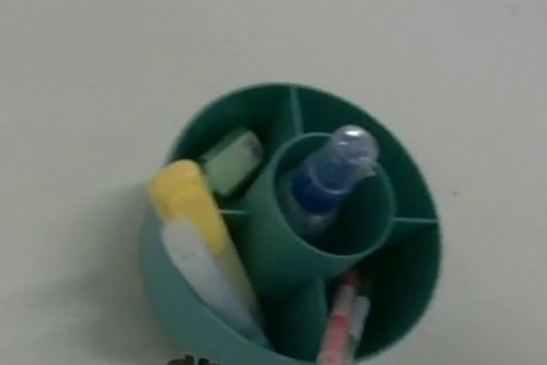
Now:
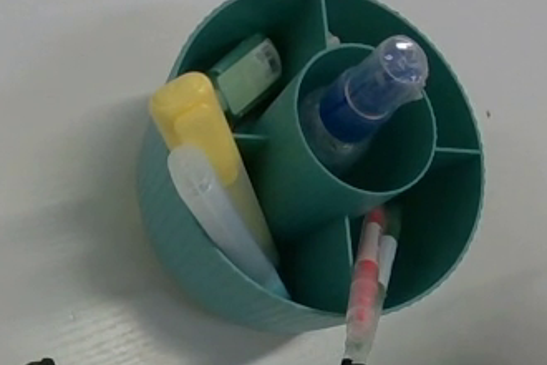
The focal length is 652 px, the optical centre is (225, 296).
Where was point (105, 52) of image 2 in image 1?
[110, 145]
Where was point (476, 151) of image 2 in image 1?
[433, 221]
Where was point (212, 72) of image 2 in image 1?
[201, 159]
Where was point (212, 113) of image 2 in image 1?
[201, 193]
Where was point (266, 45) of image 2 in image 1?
[249, 136]
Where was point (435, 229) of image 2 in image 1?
[402, 290]
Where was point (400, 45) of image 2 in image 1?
[351, 133]
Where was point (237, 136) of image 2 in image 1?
[224, 212]
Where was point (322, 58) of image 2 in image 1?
[293, 145]
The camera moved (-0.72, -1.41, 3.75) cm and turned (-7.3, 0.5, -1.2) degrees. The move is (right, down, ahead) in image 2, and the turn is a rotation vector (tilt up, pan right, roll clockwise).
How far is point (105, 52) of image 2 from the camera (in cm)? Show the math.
Match in image 1: (110, 145)
Lens distortion: small
Corrected for the turn = (110, 145) rotated by (7.3, -0.5, 1.2) degrees = (104, 51)
Parallax in x = 104 - 105 = -1 px, too small to triangulate
Depth: about 34.7 cm
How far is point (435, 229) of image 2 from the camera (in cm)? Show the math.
Match in image 1: (402, 290)
Lens distortion: small
Corrected for the turn = (402, 290) rotated by (7.3, -0.5, 1.2) degrees = (398, 210)
Parallax in x = 398 - 435 = -37 px
Pixels from centre = 398 - 225 = 173 px
Depth = (focal length * move right - pixels from centre * move ahead) / parallax = (652 * (-0.72) - 173 * 3.75) / (-37) = (-469.44 - 648.75) / (-37) = -1118.19 / (-37) = 30.2 cm
